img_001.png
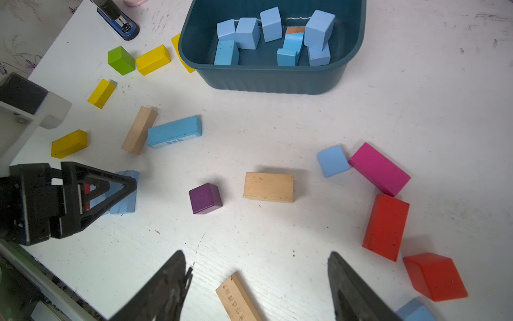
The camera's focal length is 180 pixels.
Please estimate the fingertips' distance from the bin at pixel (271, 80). About 21.2 cm
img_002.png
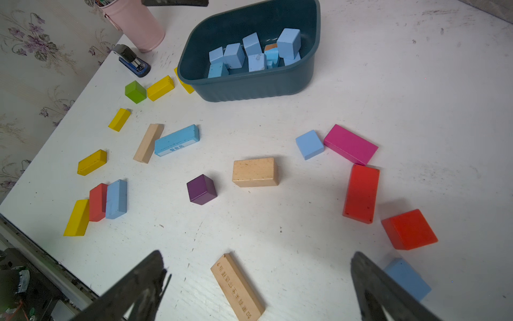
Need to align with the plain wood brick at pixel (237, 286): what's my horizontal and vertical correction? Left: 2.4 cm, down: 13.2 cm
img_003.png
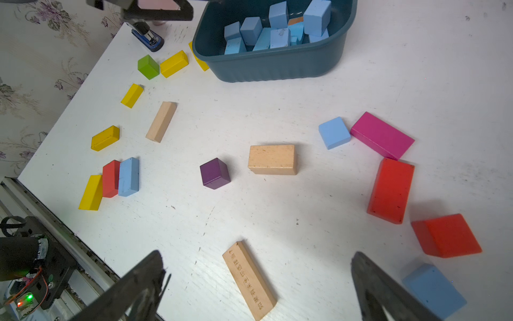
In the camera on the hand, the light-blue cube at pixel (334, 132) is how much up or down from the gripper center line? Up: 1.4 cm
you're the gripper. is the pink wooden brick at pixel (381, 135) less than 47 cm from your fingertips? Yep
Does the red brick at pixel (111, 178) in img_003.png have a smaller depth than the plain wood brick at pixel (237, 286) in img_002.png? Nope
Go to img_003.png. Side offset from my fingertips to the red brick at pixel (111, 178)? Left: 26.8 cm
